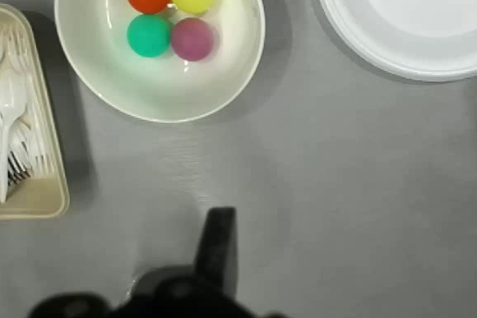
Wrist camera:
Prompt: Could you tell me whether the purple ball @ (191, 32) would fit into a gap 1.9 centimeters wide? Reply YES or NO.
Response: NO.

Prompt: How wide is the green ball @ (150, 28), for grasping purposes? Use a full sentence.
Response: The breadth of the green ball @ (150, 28) is about 3.8 centimeters.

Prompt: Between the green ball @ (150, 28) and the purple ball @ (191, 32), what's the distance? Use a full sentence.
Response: Going straight from the green ball @ (150, 28) to the purple ball @ (191, 32) covers 3.6 centimeters.

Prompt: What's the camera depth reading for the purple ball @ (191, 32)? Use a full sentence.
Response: Seen from the camera, the purple ball @ (191, 32) lies at a depth of 53.5 centimeters.

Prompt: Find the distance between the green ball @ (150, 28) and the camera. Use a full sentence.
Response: The camera sees the green ball @ (150, 28) at a depth of 53.5 centimeters.

